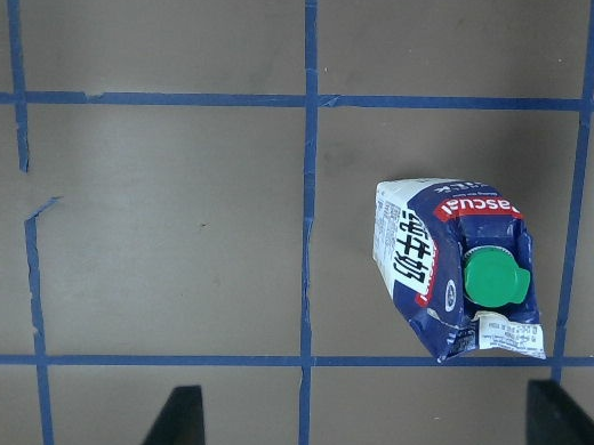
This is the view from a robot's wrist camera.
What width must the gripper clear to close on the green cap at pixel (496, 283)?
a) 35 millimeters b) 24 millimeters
a
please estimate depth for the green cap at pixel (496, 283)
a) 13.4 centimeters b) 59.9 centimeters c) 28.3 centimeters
c
